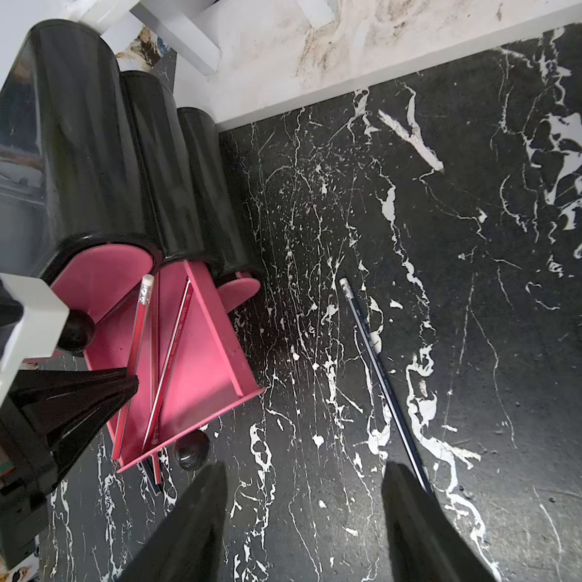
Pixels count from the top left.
Prompt: Find the depth of the dark blue pencil at column 378, row 363.
[A] 11.3 cm [B] 26.9 cm [C] 41.4 cm [D] 17.5 cm
Response: [B]

Prompt: what sideways move puts the gripper in line with the dark blue pencil at column 378, row 363?
[A] right 5.8 cm [B] left 5.8 cm
Response: [A]

